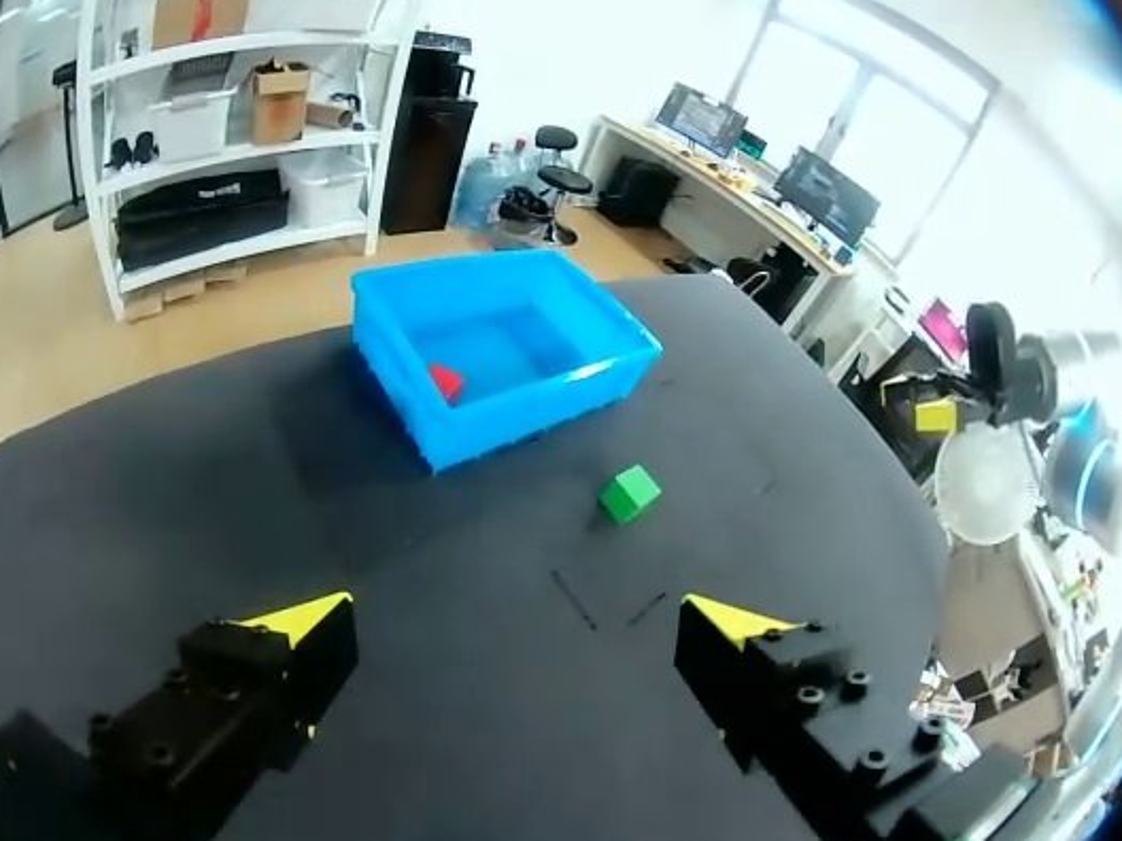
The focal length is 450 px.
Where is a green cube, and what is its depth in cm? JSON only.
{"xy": [634, 491], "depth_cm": 32.4}
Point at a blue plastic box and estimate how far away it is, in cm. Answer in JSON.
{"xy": [545, 349], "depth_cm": 44.2}
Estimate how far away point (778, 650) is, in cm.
6.3
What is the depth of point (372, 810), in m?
0.169
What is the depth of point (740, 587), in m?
0.328
